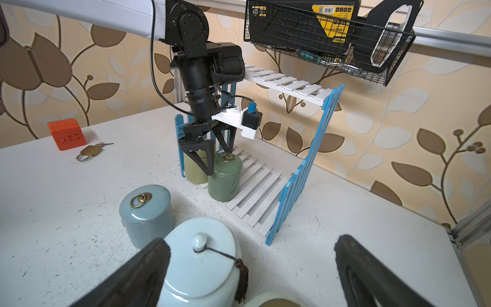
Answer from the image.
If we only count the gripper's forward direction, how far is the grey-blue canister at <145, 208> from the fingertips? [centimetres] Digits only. 16.0
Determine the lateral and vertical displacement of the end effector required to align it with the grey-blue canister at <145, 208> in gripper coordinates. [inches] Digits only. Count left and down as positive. [+7.2, +5.1]
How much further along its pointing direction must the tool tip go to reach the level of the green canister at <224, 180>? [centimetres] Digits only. 25.5
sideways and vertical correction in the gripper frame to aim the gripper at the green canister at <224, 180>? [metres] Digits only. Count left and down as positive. [+0.060, +0.143]
